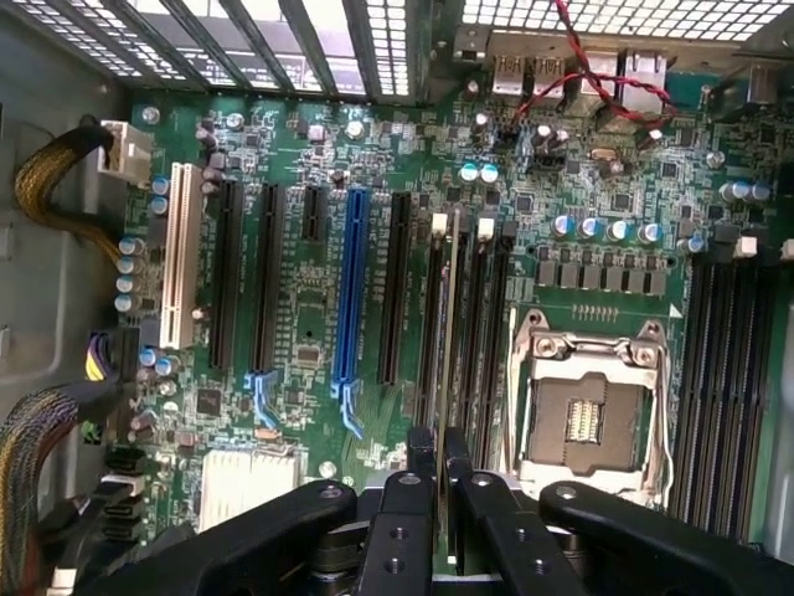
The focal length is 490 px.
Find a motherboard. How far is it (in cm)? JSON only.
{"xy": [349, 276], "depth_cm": 22.6}
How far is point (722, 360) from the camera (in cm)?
22.7
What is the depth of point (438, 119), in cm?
23.2
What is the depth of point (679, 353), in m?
0.231
